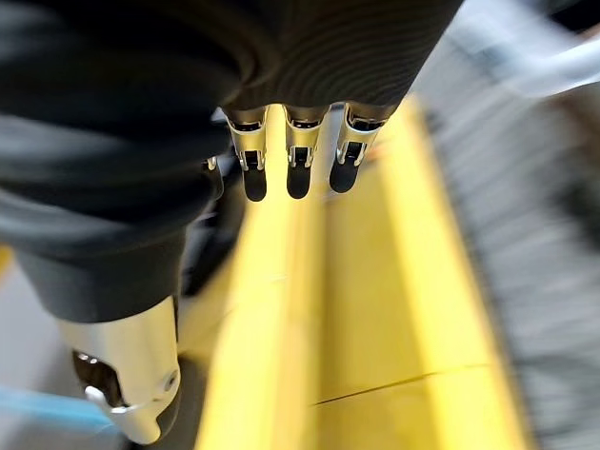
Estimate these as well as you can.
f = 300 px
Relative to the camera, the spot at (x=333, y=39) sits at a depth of 7.3 centimetres.
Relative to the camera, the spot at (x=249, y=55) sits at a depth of 6.4 centimetres.
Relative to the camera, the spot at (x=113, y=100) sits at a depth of 5.0 centimetres.
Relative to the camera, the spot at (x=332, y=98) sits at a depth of 9.3 centimetres.
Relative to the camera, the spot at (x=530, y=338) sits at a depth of 55.9 centimetres.
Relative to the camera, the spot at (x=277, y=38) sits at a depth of 6.6 centimetres.
